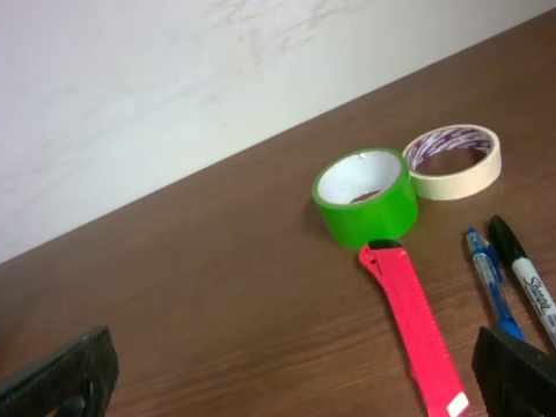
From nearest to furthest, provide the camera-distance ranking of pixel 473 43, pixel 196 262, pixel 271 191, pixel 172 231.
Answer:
pixel 196 262
pixel 271 191
pixel 172 231
pixel 473 43

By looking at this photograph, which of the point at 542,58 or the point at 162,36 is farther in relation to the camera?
the point at 162,36

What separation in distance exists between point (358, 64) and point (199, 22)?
24.1cm

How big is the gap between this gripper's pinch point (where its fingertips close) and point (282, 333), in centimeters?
22.4

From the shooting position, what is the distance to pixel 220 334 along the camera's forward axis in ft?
1.108

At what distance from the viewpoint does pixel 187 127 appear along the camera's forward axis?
0.610m

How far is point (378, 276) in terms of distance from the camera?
293mm

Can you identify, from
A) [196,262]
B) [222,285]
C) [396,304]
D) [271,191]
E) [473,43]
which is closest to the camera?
[396,304]

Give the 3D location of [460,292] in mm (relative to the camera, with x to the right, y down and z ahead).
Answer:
(132, 61, 264)

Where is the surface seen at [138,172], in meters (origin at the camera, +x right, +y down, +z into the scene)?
(-0.234, -0.061, 0.644)

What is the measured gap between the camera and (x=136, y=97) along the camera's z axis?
0.577 meters

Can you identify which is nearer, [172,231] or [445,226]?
[445,226]

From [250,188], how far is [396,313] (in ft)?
1.001

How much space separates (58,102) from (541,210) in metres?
0.626

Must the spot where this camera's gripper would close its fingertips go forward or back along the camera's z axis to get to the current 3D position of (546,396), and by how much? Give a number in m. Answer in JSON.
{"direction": "back", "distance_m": 0.028}

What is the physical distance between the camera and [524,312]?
0.233 m

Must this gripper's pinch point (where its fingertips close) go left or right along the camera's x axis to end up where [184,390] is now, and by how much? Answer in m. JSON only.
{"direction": "left", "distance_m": 0.080}

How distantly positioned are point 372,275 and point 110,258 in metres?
0.390

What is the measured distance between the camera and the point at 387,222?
31.8 centimetres

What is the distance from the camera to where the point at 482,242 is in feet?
0.914

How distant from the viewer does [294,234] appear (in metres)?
0.400

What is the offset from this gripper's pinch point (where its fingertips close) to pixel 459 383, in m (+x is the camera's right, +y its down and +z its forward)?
(0.102, 0.069, 0.120)

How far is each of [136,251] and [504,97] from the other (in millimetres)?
506

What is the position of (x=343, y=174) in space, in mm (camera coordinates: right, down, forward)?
(66, -34, 376)

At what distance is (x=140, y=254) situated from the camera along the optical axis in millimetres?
514

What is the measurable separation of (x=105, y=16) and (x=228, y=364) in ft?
1.563

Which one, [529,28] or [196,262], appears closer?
[196,262]
